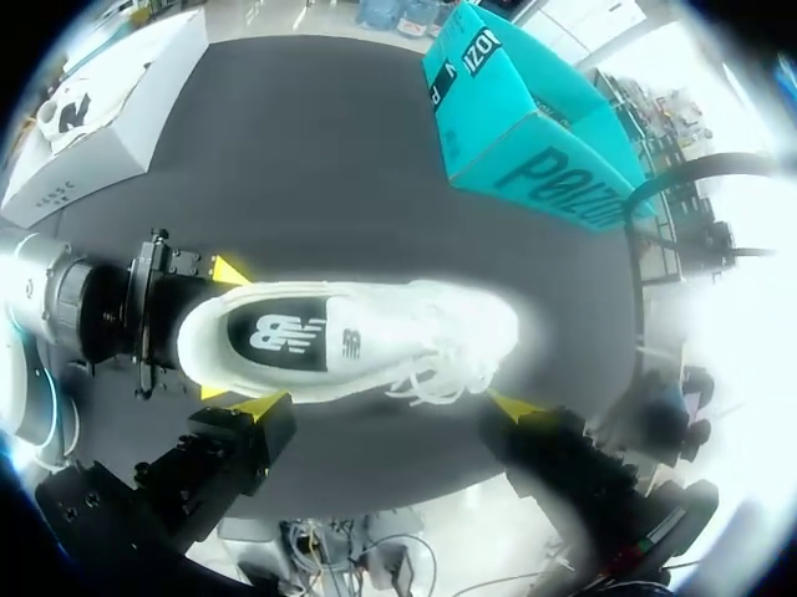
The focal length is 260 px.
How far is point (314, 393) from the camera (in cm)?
16.5
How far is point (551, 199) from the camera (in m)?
0.304
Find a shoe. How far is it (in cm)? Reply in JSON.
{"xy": [316, 341], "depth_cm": 19.9}
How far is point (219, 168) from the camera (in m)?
0.213
